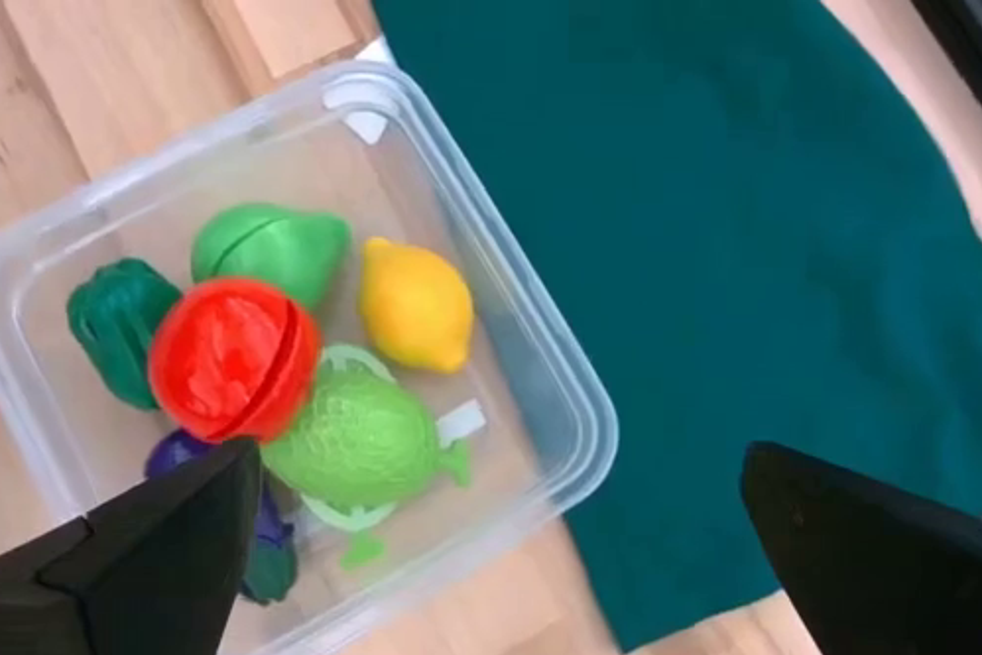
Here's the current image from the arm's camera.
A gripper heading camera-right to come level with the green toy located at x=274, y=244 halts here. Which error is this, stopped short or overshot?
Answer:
overshot
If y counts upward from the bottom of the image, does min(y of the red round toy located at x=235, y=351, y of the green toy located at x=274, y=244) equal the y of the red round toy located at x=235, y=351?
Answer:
yes
